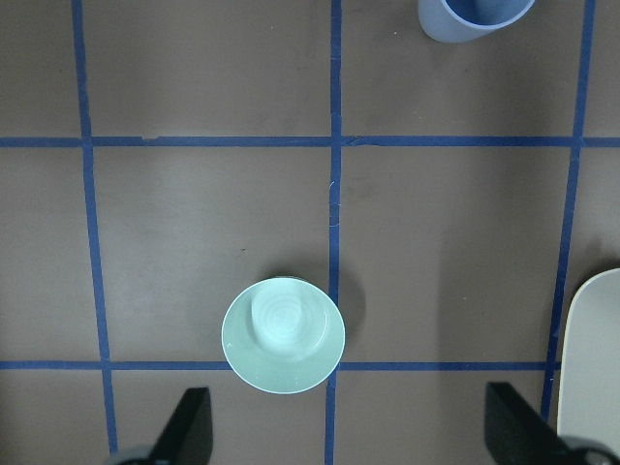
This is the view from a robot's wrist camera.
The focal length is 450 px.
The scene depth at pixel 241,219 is 45.7 centimetres.
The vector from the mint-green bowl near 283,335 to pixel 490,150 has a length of 28.4 centimetres.
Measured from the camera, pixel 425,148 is 44.3 centimetres away.
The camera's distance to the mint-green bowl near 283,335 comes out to 48.1 centimetres.
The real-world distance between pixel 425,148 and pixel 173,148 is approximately 24.8 centimetres.
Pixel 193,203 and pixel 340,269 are 16.4 centimetres apart.
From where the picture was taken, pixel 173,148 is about 44.4 centimetres away.
